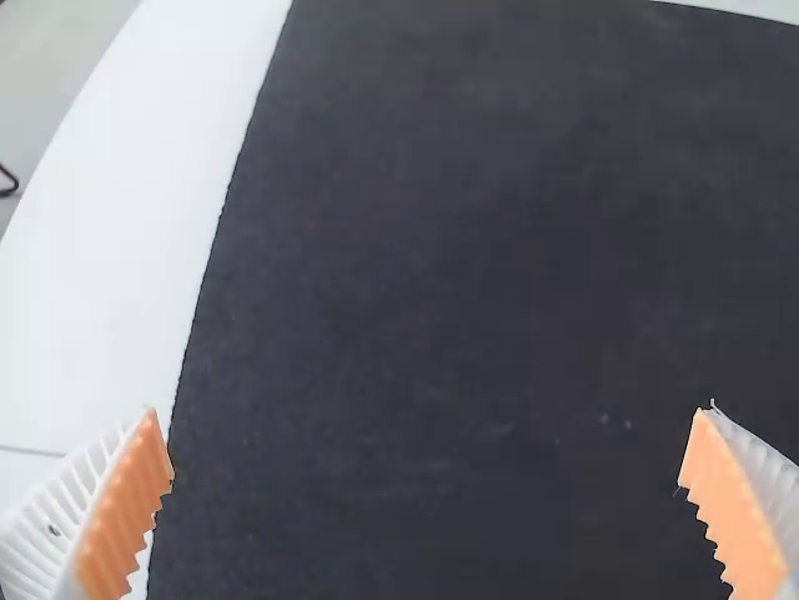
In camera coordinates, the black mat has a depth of 510 millimetres.
